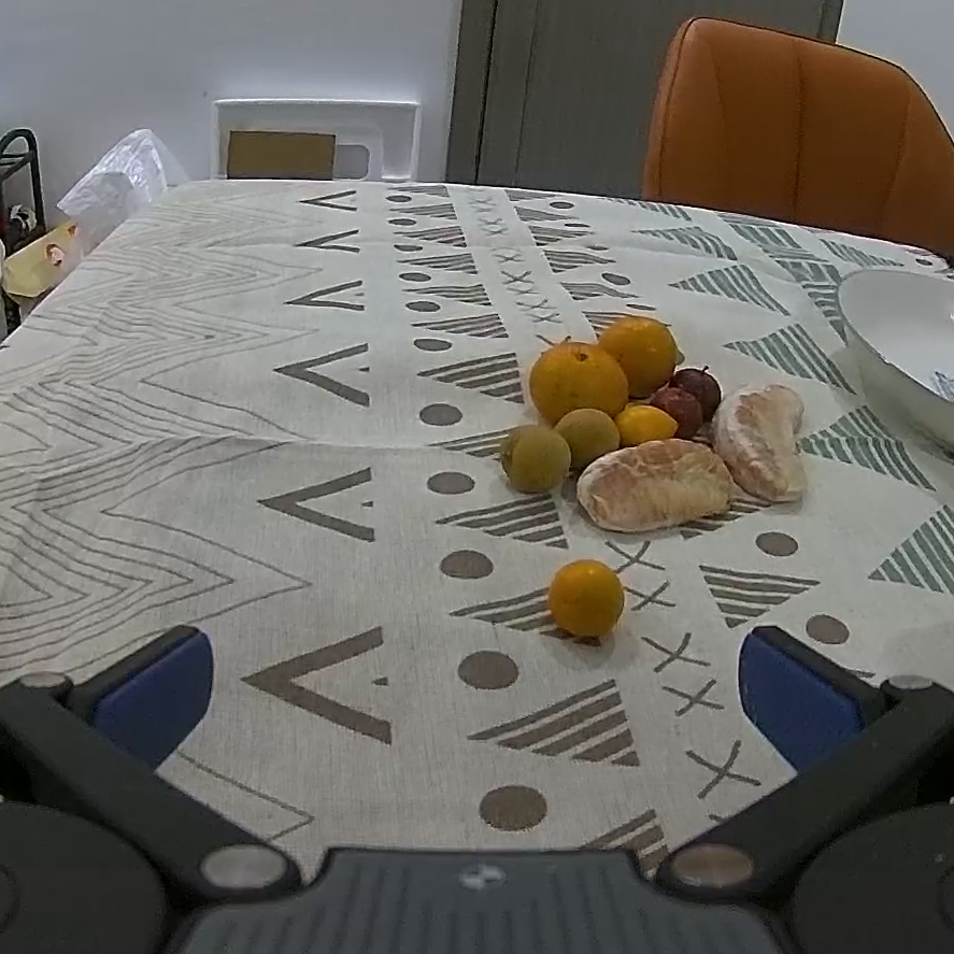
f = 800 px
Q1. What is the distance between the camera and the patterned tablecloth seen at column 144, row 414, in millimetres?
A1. 328

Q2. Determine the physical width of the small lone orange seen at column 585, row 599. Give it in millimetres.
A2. 25

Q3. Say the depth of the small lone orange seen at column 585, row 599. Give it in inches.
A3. 9.8

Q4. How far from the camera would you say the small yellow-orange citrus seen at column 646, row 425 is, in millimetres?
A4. 334

